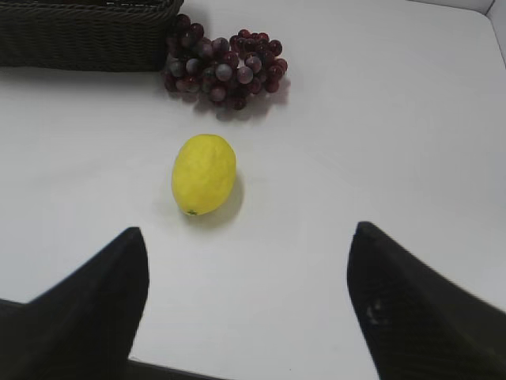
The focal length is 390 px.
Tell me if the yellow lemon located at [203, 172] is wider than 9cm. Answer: No
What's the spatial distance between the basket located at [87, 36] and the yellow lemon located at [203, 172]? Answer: That's roughly 21.7cm.
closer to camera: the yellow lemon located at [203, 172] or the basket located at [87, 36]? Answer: The yellow lemon sits closer.
